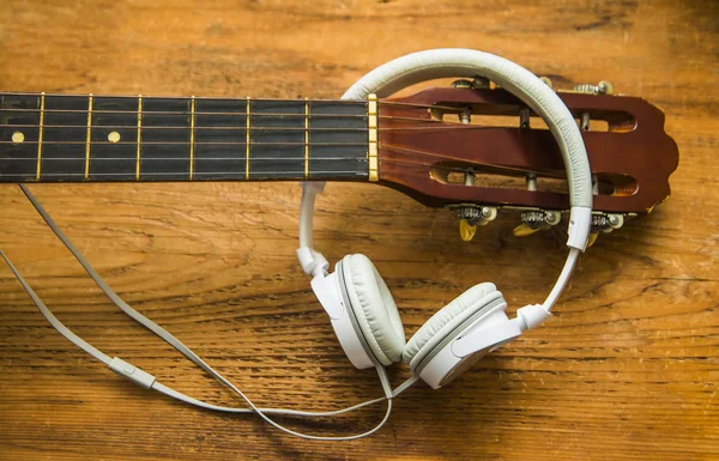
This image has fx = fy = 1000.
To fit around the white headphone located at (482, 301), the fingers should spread 16 cm.
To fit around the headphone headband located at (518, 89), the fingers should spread 14 cm.
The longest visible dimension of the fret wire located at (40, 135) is 5 cm.
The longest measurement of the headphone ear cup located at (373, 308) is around 6 cm.
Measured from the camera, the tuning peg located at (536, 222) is 58 cm away.
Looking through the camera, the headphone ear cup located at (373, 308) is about 56 cm away.
